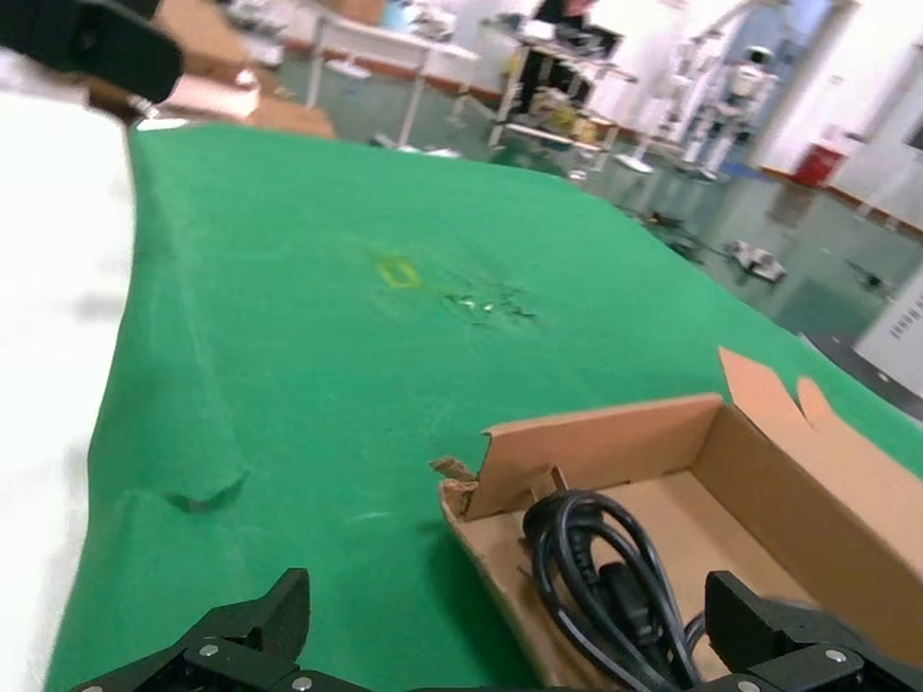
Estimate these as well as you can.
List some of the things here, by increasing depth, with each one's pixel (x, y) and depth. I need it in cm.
1. black power cable: [625, 617]; 22.7 cm
2. cardboard box: [785, 498]; 31.4 cm
3. white table: [67, 208]; 38.9 cm
4. white table: [597, 69]; 443.1 cm
5. white humanoid robot: [736, 98]; 533.8 cm
6. red box: [819, 163]; 600.1 cm

